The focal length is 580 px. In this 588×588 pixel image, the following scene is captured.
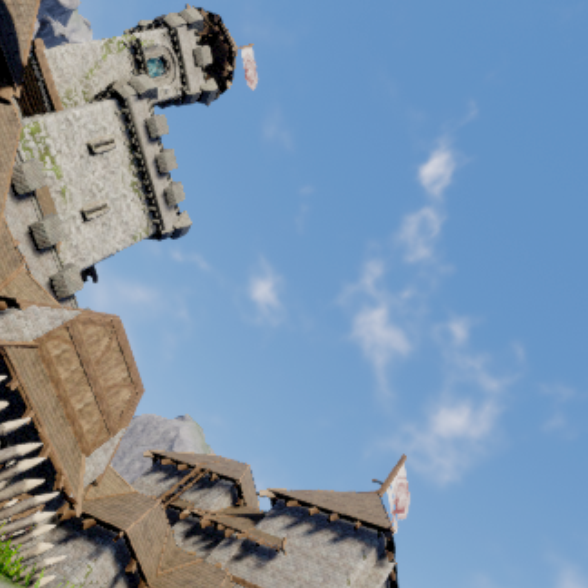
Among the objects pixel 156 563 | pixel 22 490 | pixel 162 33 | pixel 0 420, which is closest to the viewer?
pixel 22 490

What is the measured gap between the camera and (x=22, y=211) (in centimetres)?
3212

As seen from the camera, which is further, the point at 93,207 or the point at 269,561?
the point at 93,207

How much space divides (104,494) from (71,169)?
999 inches

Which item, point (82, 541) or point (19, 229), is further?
point (19, 229)

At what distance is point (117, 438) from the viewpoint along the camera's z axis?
19593 millimetres

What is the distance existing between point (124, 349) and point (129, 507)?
7276 mm

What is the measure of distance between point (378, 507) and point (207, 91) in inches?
1561

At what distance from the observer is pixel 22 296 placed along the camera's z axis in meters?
20.0

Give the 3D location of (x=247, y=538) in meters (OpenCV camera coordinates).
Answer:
(-2.26, 11.96, 26.57)

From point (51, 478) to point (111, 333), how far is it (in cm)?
515

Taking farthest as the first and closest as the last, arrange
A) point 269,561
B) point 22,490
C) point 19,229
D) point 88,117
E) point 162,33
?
point 162,33 > point 88,117 > point 19,229 > point 269,561 > point 22,490

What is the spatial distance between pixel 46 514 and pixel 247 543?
1722 centimetres

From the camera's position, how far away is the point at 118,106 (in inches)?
1740

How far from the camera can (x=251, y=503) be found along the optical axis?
107ft

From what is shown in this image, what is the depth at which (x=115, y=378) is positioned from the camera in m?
19.6

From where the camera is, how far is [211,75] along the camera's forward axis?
56902 millimetres

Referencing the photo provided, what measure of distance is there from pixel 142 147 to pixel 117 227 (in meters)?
6.26

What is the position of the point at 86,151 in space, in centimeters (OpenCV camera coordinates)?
(-1448, -941, 4191)

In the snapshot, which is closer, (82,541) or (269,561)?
(82,541)

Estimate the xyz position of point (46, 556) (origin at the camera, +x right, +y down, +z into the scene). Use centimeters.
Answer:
(-910, 962, 1949)

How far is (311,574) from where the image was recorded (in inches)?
954

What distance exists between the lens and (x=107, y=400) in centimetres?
1932
